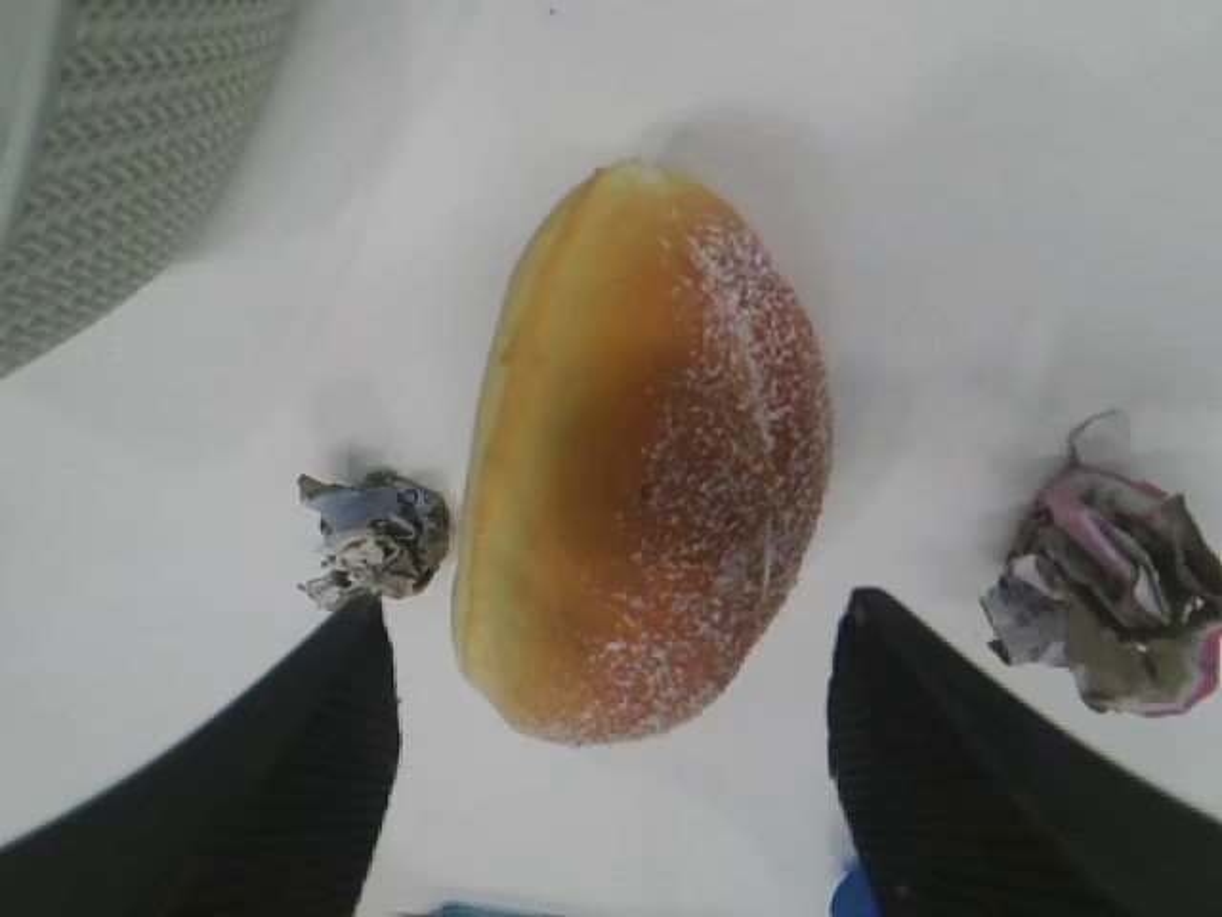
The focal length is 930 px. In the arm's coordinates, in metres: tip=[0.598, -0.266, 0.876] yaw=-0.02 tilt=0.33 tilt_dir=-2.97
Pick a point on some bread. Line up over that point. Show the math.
Bread: pixel (646, 449)
Spot straight below the gripper: (655, 520)
Offset right in the image ≈ -0.003 m
Offset up in the image ≈ 0.010 m
Image right, in the arm's axes = (cos(yaw), sin(yaw)) = (cos(-0.02), sin(-0.02)) = (1.000, -0.020)
Image up, in the arm's axes = (-sin(yaw), cos(yaw)) = (0.020, 1.000)
Move = offset right · image right + offset up · image up = -0.003 · (1.000, -0.020) + 0.010 · (0.020, 1.000) = (-0.003, 0.010) m
New position = tip + move = (0.598, -0.266) + (-0.003, 0.010) = (0.595, -0.256) m
Distance to move = √((-0.003)² + 0.010²) = 0.010 m
Already lined up (within 0.02 m)? 0.010 < 0.02, so yes
